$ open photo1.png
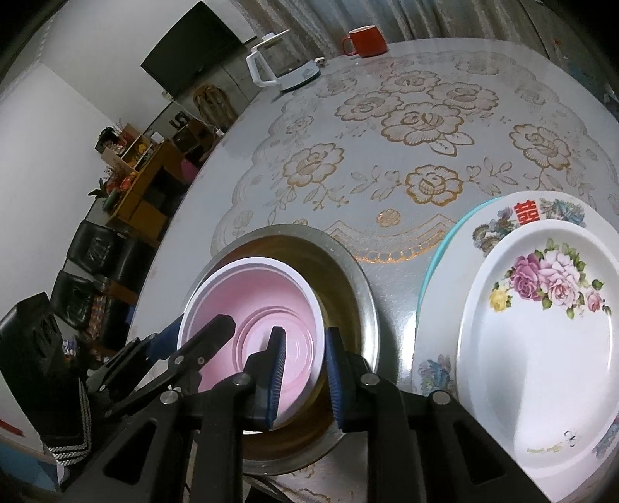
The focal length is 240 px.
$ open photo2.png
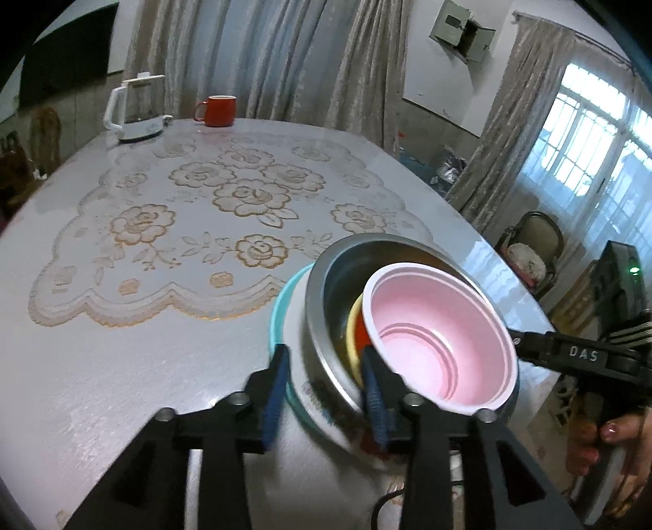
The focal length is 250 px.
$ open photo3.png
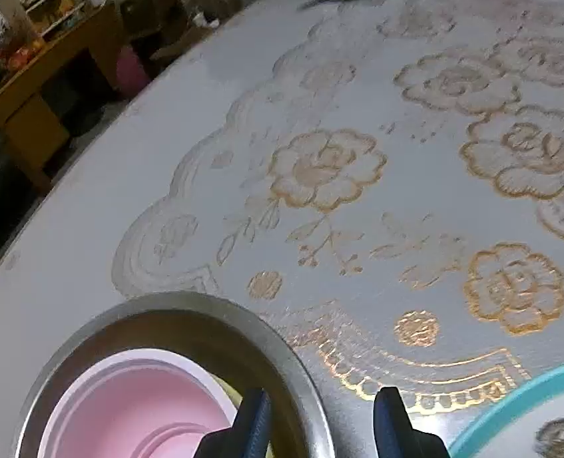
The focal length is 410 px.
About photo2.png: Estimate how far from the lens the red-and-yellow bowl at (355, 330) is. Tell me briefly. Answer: From where the picture was taken, the red-and-yellow bowl at (355, 330) is about 134 mm away.
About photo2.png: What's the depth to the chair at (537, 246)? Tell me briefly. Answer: Measured from the camera, the chair at (537, 246) is 1429 mm away.
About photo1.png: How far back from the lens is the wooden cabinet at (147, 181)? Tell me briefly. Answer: The depth of the wooden cabinet at (147, 181) is 2140 mm.
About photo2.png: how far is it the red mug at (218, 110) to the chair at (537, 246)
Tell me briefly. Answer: The Euclidean distance from the red mug at (218, 110) to the chair at (537, 246) measures 2178 mm.
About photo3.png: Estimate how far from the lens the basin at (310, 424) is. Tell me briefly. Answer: Along the camera's viewing axis, the basin at (310, 424) is 127 mm out.
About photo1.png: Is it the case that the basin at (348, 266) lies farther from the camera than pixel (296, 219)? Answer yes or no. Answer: No
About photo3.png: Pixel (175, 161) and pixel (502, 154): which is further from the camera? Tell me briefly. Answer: Given pixel (175, 161) and pixel (502, 154), the farther one from the lens is pixel (175, 161).
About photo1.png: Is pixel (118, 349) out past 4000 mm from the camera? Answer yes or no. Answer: No
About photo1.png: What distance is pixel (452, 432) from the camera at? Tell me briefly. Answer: Looking through the camera, pixel (452, 432) is about 48 mm away.
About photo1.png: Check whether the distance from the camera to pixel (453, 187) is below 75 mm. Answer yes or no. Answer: No
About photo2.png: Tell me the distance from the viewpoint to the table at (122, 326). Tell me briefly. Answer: The distance between the lens and the table at (122, 326) is 154 mm.
